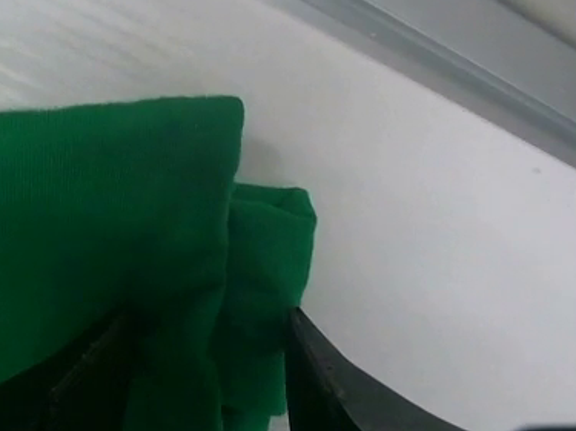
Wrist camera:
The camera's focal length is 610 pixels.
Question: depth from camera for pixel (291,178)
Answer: About 17.0 centimeters

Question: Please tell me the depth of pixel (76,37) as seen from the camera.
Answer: About 14.6 centimeters

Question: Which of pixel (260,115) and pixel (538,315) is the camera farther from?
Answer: Pixel (538,315)

